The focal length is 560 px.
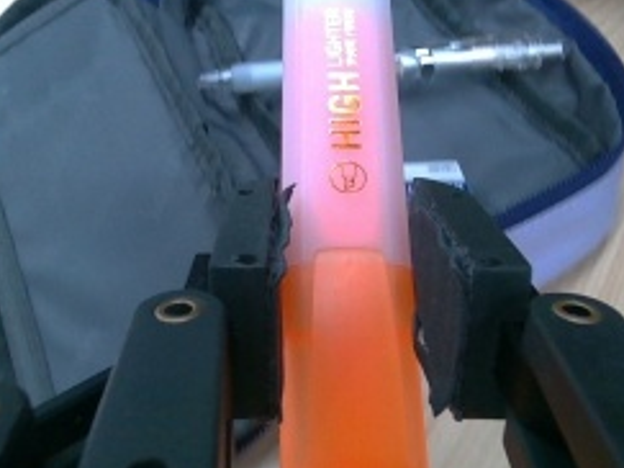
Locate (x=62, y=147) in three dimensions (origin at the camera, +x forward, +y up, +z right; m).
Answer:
(0.212, 0.033, -0.095)

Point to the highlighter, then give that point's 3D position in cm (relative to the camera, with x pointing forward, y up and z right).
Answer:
(350, 222), at (9.7, 0.2, 0.7)

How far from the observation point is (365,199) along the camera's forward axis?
0.326 feet

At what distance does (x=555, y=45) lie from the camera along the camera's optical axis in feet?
0.720

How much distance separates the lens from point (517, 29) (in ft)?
0.778

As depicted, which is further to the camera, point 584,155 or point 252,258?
point 584,155

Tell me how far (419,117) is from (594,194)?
0.262 feet

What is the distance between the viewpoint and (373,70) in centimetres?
11.4

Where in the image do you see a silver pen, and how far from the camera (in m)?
[484, 52], 0.222 m

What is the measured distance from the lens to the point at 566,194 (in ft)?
0.554

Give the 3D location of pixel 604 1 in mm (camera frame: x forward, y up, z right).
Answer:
(266, 112, 141)

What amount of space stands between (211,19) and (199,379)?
243mm

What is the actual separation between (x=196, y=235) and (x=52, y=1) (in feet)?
0.478

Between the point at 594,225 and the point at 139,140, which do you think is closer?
the point at 594,225

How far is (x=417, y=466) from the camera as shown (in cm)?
8.3

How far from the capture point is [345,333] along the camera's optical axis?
3.52 inches

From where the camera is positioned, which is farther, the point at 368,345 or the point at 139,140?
the point at 139,140

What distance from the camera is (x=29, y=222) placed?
20.4cm

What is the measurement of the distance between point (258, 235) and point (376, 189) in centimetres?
2.7

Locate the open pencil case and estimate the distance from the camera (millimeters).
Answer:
(86, 183), 203 millimeters
